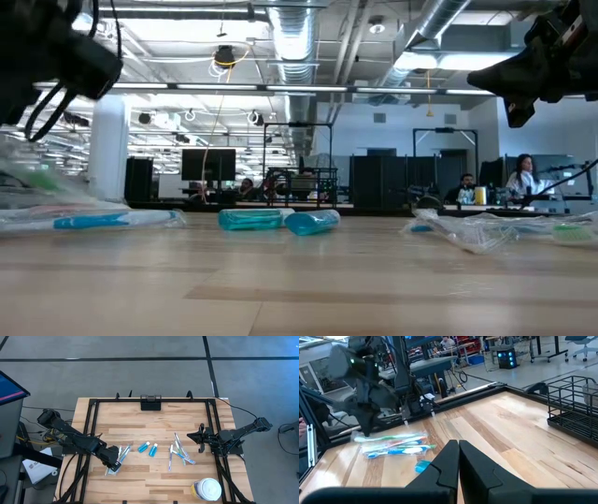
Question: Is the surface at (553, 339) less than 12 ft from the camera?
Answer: nope

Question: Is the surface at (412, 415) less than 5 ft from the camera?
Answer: yep

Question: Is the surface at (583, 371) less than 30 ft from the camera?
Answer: yep

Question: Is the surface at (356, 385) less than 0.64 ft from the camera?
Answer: nope

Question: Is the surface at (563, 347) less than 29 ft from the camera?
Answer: yep

